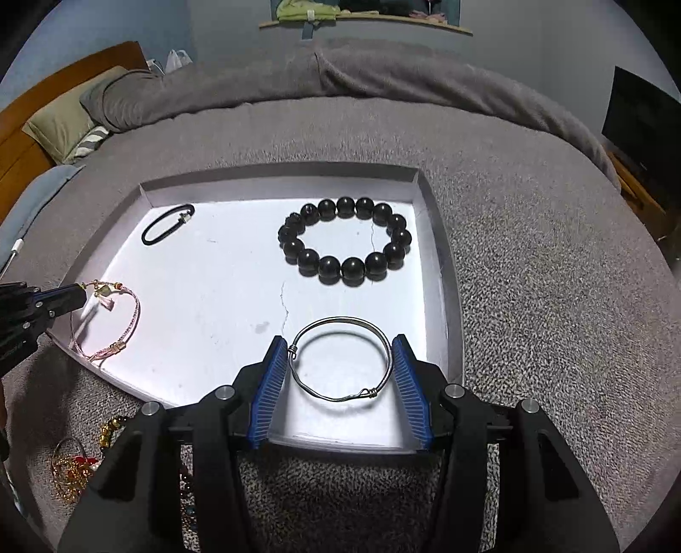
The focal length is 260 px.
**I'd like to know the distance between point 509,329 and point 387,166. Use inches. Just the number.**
5.9

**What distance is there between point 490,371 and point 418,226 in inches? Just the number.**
4.5

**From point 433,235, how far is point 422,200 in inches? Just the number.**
1.6

